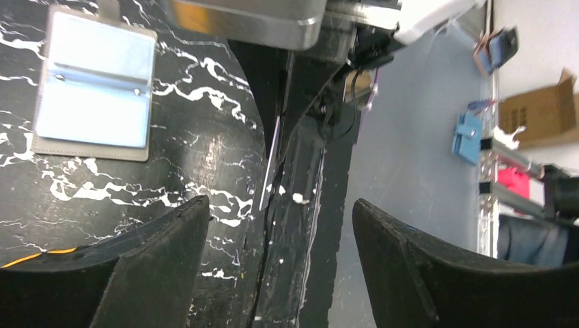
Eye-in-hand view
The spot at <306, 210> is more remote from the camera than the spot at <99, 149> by 5.1 inches.
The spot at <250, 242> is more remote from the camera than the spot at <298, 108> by 8.5 inches.
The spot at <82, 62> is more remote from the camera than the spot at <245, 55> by 6.7 inches.
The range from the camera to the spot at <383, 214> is 4.5 inches.
